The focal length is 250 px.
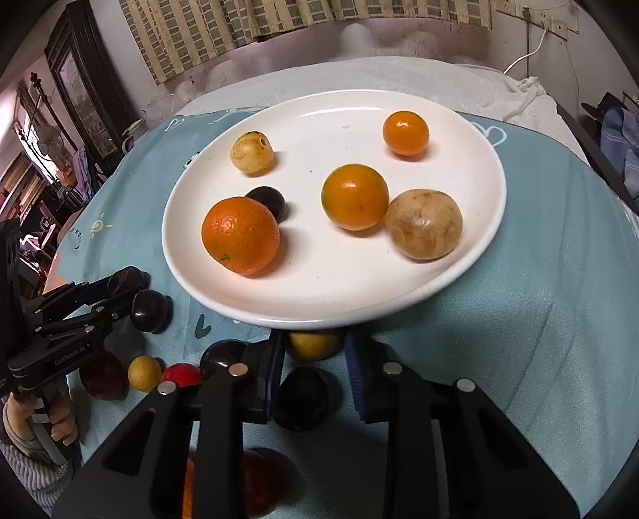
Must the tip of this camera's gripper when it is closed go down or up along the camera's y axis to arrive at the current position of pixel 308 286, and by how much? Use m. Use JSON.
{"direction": "up", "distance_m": 0.022}

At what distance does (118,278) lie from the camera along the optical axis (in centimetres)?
16.2

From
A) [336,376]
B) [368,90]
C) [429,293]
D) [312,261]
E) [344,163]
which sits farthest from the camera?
[368,90]

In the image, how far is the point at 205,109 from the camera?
426 mm

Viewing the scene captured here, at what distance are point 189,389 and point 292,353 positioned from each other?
5.5 centimetres

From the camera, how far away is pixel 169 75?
767 millimetres

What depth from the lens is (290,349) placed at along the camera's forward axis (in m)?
0.110

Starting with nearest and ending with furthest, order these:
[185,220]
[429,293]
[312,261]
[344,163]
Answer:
[429,293]
[312,261]
[185,220]
[344,163]

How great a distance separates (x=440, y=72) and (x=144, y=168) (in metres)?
0.530

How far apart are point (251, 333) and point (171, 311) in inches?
2.83

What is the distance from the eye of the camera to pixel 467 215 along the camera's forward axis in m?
0.122

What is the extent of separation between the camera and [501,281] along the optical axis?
10.6 centimetres

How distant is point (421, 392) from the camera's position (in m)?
0.063

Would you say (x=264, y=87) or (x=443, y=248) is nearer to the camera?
(x=443, y=248)

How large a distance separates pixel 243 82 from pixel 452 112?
0.525m

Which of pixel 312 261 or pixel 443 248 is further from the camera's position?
pixel 312 261

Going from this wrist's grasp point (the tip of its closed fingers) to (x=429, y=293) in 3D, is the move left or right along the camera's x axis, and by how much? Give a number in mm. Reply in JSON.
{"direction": "right", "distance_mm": 43}

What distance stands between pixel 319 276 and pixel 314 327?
1.85 inches

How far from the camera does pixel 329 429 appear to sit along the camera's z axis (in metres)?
0.097

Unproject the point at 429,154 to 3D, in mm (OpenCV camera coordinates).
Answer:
(92, -87, 172)

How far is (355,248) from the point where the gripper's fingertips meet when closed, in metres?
0.050

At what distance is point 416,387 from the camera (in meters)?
0.065

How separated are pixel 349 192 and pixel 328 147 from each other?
0.362ft

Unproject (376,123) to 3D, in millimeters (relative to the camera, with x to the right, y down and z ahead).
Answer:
(59, -135, 211)

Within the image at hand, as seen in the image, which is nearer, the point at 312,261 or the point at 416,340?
the point at 416,340

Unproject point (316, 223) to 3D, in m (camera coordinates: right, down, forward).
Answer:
(0.000, -0.024, 0.160)

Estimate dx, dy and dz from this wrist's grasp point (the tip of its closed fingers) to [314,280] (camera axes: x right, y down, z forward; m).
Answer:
(-0.002, -0.025, 0.007)
